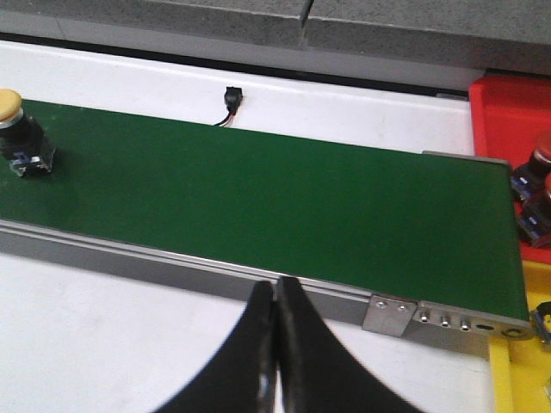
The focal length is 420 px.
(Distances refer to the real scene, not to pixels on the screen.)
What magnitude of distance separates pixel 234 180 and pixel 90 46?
39.8 cm

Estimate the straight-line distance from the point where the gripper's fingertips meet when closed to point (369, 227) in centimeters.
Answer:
24.6

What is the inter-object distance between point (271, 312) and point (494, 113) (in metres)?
0.523

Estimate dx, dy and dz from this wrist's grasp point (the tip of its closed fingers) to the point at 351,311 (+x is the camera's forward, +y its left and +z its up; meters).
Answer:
(0.232, -0.061, -0.062)

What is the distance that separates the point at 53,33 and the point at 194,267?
1.603ft

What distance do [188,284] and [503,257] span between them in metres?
0.261

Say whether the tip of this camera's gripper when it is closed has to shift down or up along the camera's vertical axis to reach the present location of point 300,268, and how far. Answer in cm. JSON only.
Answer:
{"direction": "down", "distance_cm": 2.4}

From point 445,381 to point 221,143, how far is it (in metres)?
0.283

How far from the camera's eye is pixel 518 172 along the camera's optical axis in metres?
0.422

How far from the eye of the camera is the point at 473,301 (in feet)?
1.013

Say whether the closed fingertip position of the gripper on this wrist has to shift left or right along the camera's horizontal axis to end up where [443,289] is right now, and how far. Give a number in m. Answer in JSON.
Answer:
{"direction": "right", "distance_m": 0.123}

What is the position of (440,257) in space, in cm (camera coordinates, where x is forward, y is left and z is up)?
(33.2, -13.0, -4.8)

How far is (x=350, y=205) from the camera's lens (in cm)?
36.4

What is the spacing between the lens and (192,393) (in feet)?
0.213

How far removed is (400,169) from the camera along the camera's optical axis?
0.385 m

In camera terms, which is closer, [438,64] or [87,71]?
[438,64]

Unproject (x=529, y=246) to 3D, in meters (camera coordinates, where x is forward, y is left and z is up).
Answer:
(0.404, -0.243, -0.047)

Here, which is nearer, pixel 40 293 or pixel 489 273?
pixel 489 273

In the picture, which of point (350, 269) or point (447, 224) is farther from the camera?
point (447, 224)

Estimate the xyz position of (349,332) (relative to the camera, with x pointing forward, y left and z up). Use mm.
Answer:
(369, -67, -118)

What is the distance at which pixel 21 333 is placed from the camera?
14.84 inches

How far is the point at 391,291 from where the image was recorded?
31.6cm

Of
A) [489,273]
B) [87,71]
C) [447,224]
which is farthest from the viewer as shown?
[87,71]

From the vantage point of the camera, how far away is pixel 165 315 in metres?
0.383

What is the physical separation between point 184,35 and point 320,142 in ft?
0.940

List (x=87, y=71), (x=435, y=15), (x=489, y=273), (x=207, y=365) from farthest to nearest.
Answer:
(x=87, y=71) → (x=435, y=15) → (x=489, y=273) → (x=207, y=365)

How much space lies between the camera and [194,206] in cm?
36.7
